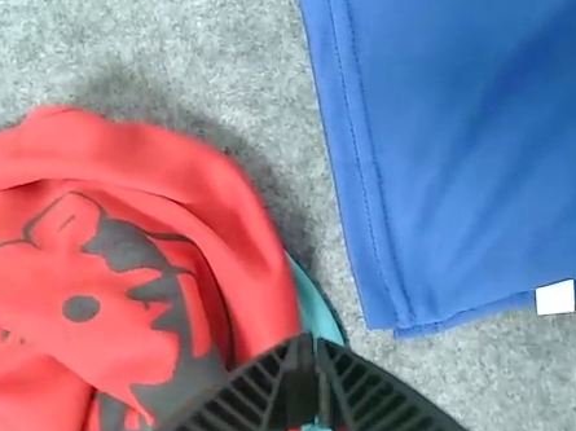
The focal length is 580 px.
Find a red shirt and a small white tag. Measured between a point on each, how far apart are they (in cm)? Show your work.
Red shirt: pixel (55, 263), depth ≈ 19.2 cm
Small white tag: pixel (554, 297), depth ≈ 23.3 cm
Offset in the image plane ≈ 17.8 cm
Depth offset = 23.3 - 19.2 = 4.1 cm
Straight-line distance = √(offset in the image plane² + depth offset²) = √(17.8² + 4.1²) = 18.3 cm
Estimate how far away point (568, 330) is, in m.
0.235
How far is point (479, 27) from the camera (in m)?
0.224
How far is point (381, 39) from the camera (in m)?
0.233
